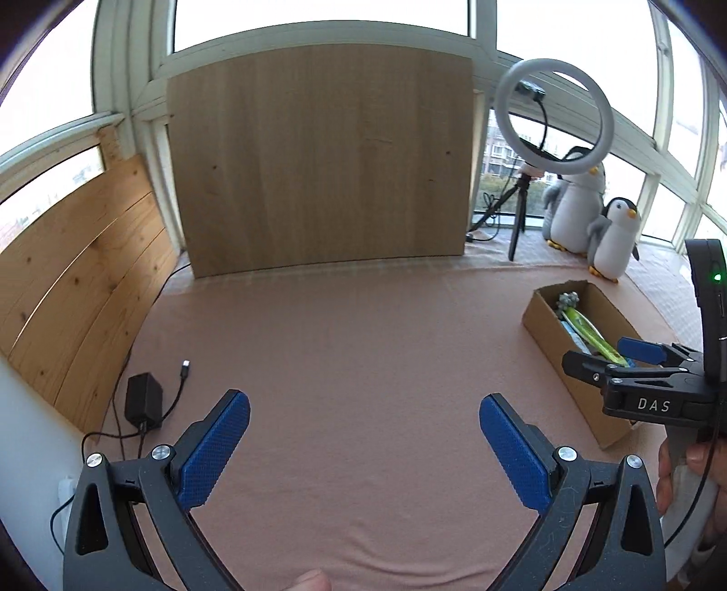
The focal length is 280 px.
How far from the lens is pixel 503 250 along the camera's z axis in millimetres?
545

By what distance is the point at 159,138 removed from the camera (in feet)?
1.254

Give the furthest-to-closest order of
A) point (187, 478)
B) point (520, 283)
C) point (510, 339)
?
point (520, 283)
point (510, 339)
point (187, 478)

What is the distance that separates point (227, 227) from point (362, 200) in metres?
0.250

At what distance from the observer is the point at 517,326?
14.84 inches

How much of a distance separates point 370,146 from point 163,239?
1.539 feet

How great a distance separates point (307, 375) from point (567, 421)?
327mm

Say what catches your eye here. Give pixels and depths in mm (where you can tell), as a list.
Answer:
- box (571, 383)
- tall wooden board (318, 159): 412 mm
- plank panel (78, 282)
- black adapter (143, 403): 249 mm

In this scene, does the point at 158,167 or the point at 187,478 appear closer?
the point at 187,478

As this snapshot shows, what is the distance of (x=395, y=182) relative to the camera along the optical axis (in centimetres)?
44.6

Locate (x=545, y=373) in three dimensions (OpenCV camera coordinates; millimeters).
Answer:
(242, 84, 312)

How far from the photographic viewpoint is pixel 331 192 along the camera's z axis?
0.445 m

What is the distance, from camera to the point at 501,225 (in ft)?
2.099

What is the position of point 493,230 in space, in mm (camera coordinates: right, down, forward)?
(314, -195, 613)

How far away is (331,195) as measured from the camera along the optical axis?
17.63 inches

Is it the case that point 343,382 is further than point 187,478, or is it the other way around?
point 343,382

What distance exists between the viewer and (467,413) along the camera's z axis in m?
0.280

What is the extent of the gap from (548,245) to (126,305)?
919 mm
